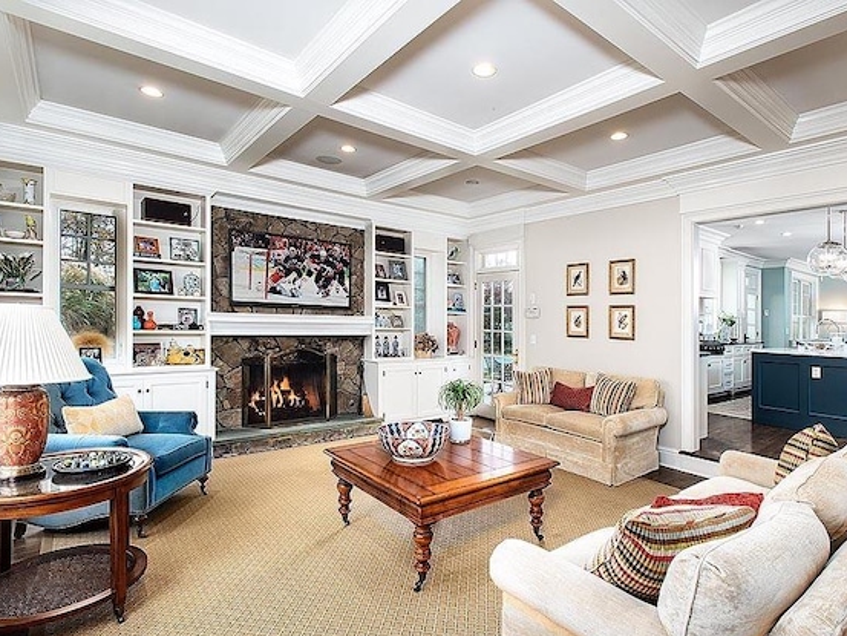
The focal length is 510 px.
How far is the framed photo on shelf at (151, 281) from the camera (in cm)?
484.2
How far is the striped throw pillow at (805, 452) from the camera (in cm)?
231.8
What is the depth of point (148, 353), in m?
4.848
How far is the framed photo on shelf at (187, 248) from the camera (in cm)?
505.9
